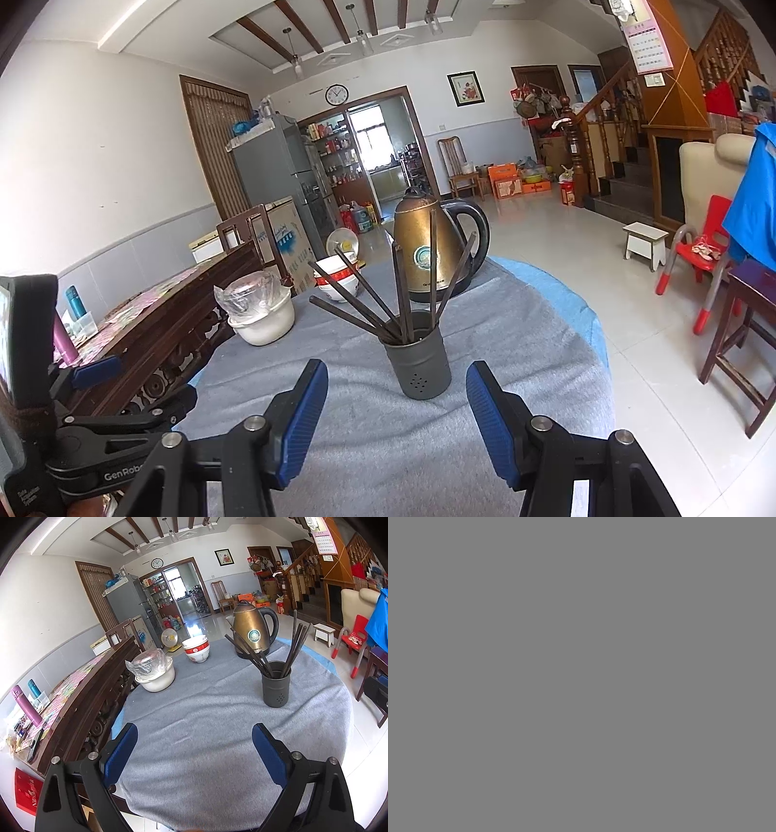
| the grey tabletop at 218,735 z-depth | 360 mm |
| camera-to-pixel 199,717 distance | 434 mm |
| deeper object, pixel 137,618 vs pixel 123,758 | pixel 137,618 |
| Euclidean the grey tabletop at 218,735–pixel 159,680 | 331 mm |
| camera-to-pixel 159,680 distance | 584 mm |
